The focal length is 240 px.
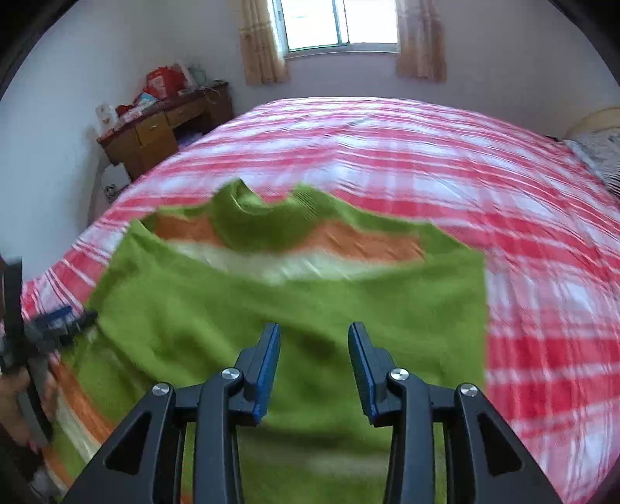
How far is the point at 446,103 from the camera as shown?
4.262 ft

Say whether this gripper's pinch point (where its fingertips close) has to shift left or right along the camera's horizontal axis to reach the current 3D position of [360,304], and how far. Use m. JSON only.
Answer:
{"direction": "right", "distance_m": 0.034}

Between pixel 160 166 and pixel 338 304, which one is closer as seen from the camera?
pixel 338 304

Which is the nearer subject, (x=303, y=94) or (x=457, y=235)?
(x=457, y=235)

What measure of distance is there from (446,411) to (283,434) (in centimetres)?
9.4

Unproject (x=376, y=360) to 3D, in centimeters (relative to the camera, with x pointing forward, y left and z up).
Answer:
(8.6, -2.5, -3.7)

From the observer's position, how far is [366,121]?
531 millimetres

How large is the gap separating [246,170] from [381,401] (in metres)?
0.410

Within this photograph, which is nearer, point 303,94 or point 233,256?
point 233,256

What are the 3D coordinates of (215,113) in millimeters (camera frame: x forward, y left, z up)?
(1684, 866, 1372)

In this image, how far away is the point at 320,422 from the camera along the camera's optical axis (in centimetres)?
11.6

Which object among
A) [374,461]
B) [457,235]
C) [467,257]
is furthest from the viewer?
[457,235]

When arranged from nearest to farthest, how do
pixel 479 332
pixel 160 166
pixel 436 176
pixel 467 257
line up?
pixel 479 332
pixel 467 257
pixel 436 176
pixel 160 166

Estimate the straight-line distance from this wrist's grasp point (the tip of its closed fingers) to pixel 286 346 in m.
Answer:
0.028

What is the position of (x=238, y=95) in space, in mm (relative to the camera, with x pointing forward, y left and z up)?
(1762, 702, 1624)

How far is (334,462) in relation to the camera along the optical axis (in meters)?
0.100

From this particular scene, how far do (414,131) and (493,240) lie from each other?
395 millimetres

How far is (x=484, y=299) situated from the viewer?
0.150m

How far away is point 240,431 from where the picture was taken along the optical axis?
0.373ft

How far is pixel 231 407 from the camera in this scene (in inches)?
2.57

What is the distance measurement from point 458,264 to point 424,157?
26.9cm

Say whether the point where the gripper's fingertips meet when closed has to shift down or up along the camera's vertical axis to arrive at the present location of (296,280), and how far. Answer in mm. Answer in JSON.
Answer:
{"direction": "up", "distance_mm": 25}

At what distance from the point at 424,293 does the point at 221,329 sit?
0.154 m

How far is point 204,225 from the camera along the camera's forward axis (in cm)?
26.4

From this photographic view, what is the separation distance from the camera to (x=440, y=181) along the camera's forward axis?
293 millimetres

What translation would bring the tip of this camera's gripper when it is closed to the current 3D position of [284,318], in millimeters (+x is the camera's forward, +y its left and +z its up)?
(29, 20, 1)

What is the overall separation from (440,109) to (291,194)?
0.933 meters
